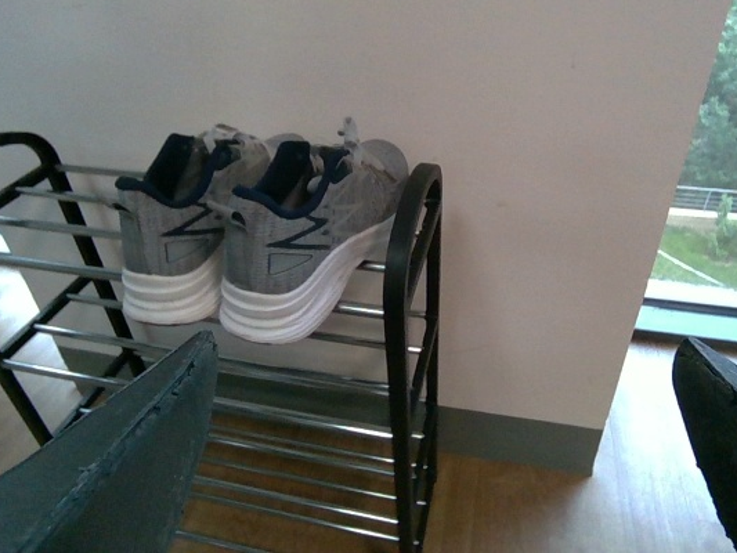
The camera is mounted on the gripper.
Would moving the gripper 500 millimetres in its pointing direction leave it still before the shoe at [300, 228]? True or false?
False.
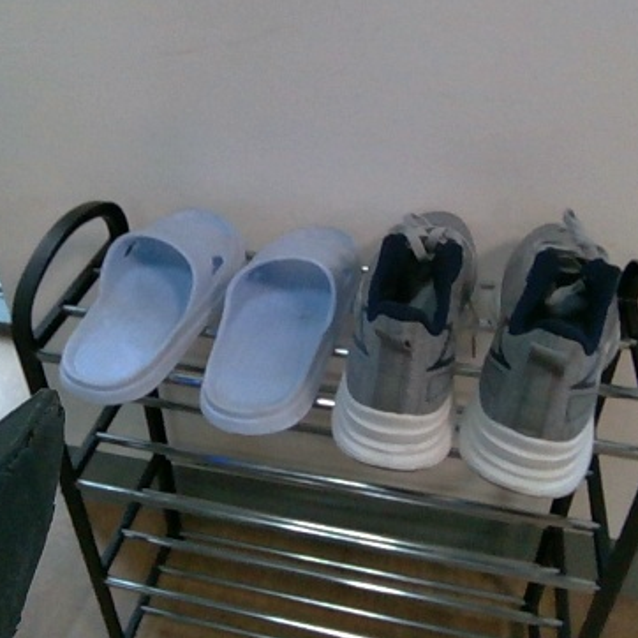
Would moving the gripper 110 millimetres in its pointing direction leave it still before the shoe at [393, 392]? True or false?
True.
